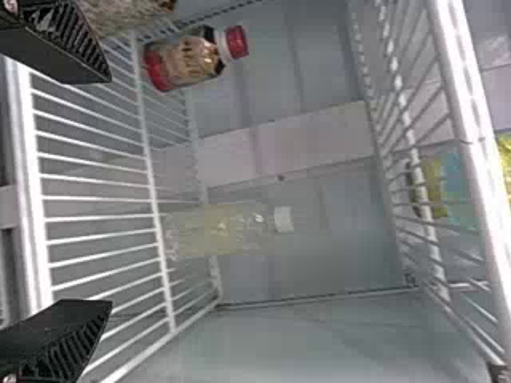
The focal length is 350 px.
**Question:** How long is the bottle at (187, 59) at its longest point, in centimeters? Digits only.
**Answer:** 12.6

